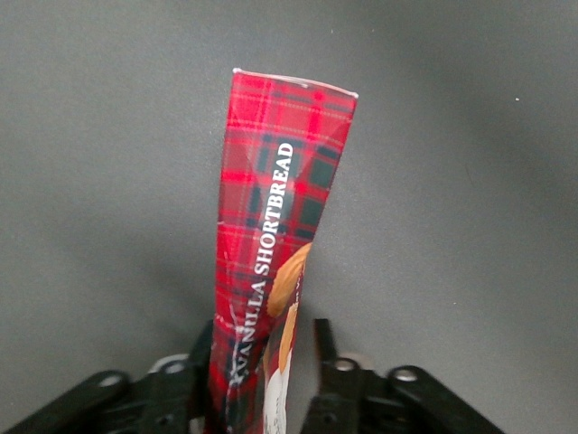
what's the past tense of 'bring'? Brought
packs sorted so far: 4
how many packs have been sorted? 4 packs
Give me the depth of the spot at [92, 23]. Around 8.1 inches
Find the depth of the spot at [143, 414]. Around 3.4 inches
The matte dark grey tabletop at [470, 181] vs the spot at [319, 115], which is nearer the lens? The spot at [319, 115]
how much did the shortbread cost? Can't tell from the photo.
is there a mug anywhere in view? No, no mug.
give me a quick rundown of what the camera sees A red tartan package labelled vanilla shortbread sits in the middle, near two black gripper fingers at the bottom of the frame. Behind it is a plain grey surface with a few tiny light specks.
